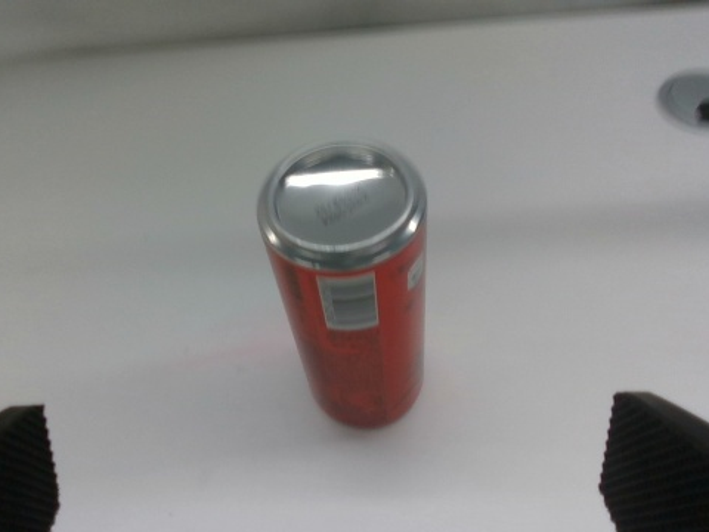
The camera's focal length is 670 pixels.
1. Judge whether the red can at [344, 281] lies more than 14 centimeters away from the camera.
yep
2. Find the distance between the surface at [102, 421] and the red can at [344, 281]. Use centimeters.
19.0 centimeters
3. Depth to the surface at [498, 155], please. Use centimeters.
42.6 centimeters
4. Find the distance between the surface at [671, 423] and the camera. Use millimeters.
104 millimeters
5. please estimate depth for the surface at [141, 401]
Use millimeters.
344 millimeters
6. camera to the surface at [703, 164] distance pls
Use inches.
16.2 inches
